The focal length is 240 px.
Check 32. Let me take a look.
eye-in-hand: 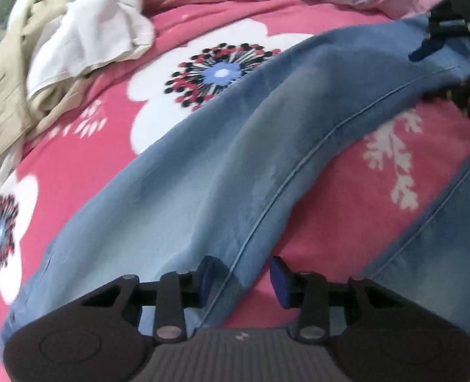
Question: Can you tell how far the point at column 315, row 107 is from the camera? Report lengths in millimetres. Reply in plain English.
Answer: Depth: 150 mm.

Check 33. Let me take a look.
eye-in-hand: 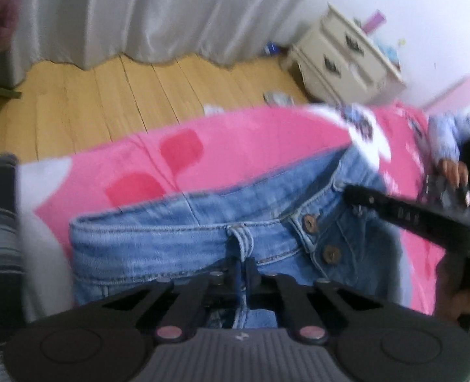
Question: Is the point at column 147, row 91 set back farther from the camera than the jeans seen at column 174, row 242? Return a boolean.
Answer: true

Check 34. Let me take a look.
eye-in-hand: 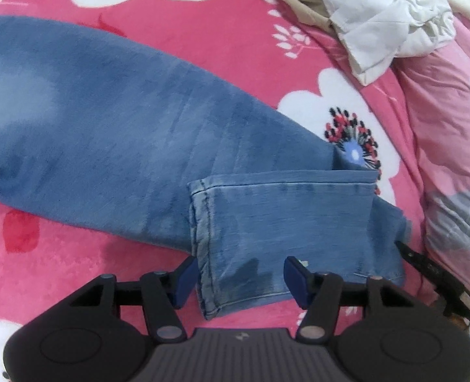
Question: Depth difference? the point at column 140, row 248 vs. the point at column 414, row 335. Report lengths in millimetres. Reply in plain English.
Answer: Looks like 144 mm.

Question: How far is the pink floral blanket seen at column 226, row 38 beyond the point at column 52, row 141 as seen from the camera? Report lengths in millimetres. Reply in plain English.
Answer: Roughly 70 mm.

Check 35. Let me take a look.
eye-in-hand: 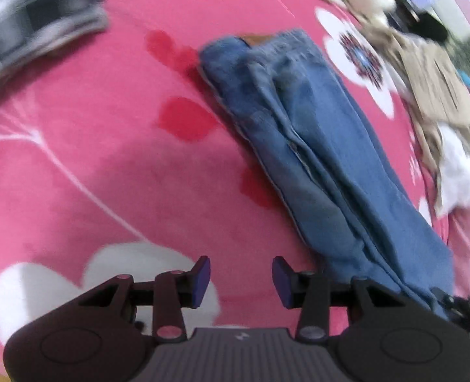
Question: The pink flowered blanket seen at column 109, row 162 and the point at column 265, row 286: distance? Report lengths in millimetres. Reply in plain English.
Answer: My estimate is 158 mm.

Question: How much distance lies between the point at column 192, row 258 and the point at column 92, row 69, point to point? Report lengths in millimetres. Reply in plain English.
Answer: I'd say 174 mm.

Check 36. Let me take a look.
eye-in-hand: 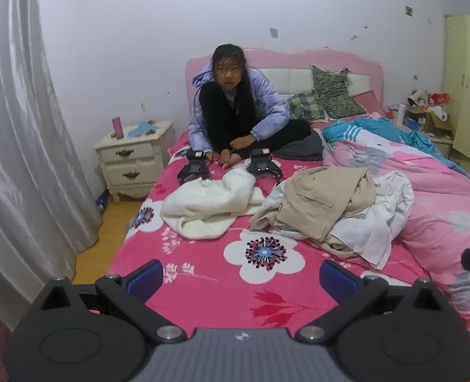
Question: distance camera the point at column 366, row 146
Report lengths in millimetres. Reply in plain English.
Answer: Maybe 843 mm.

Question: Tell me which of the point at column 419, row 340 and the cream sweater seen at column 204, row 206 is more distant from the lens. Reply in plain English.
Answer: The cream sweater seen at column 204, row 206.

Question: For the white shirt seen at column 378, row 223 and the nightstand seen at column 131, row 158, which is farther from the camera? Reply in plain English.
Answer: The nightstand.

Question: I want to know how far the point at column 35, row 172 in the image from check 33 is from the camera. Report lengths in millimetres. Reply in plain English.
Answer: It's about 143 mm away.

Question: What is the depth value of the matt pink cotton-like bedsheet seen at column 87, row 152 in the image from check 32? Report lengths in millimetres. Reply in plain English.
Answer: It's about 242 mm away.

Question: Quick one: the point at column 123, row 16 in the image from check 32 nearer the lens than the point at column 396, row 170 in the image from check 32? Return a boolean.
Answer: false

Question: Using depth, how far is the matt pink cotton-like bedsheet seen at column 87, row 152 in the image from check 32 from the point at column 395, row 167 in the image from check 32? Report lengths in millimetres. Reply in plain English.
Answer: 309 mm or so.

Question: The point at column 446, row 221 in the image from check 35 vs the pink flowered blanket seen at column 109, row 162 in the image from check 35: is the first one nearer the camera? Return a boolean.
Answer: false

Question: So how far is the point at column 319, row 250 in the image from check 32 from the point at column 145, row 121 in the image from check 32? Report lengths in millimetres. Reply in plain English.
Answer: That's roughly 209 mm.

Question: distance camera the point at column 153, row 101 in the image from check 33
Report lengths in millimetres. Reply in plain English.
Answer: Roughly 823 mm from the viewpoint.

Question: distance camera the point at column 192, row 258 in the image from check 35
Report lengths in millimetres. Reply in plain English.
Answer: I'd estimate 168 mm.

